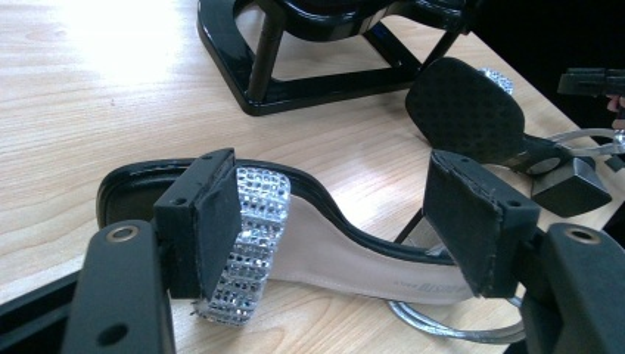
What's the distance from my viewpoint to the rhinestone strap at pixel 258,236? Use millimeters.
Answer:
About 136 millimeters.
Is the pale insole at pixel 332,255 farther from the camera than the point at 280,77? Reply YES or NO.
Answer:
NO.
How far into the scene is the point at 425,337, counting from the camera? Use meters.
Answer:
About 0.229 meters.
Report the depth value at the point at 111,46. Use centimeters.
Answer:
About 28.3 centimeters.
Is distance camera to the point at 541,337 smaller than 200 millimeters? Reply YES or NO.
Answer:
YES.
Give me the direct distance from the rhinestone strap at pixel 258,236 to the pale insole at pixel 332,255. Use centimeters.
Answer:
About 7.0 centimeters.
